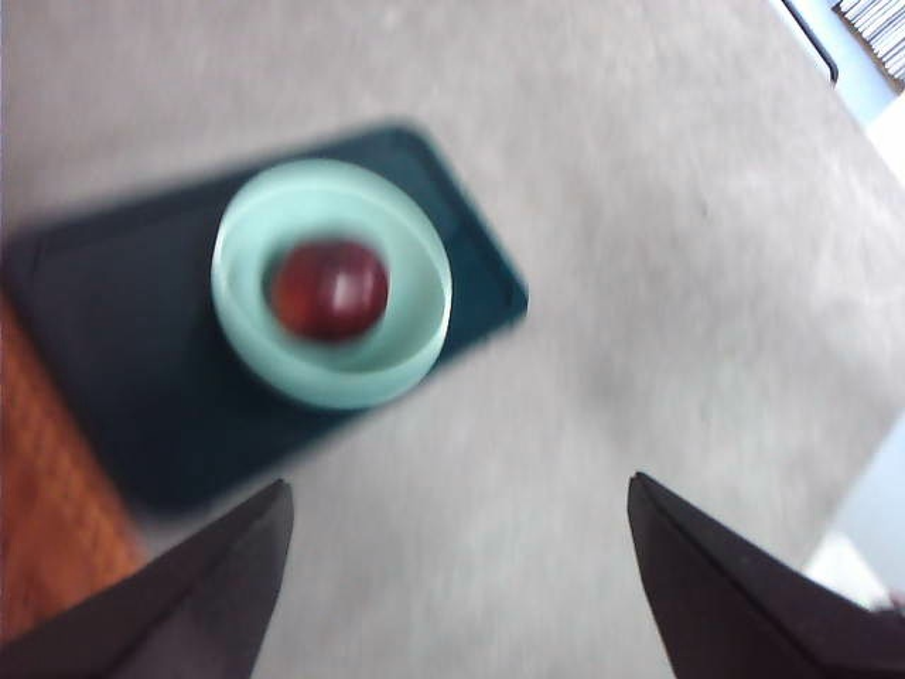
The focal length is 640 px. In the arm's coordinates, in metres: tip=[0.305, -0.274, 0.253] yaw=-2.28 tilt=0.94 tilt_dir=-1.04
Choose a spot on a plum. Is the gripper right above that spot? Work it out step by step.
Plum: at (330, 289)
Where the gripper would land: (276, 619)
Offset right in the image ≈ -0.003 m
Offset up in the image ≈ 0.148 m
Image right, in the arm's axes = (cos(yaw), sin(yaw)) = (cos(-2.28), sin(-2.28)) = (-0.651, -0.759)
Image up, in the arm's axes = (-sin(yaw), cos(yaw)) = (0.759, -0.651)
Move = offset right × image right + offset up × image up = -0.003 × (-0.651, -0.759) + 0.148 × (0.759, -0.651) = (0.114, -0.094) m
New position = tip + move = (0.305, -0.274) + (0.114, -0.094) = (0.419, -0.368) m
Distance to move = √(0.114² + (-0.094)²) = 0.148 m
Lined up (within 0.02 m)? 0.148 ≥ 0.02, so no
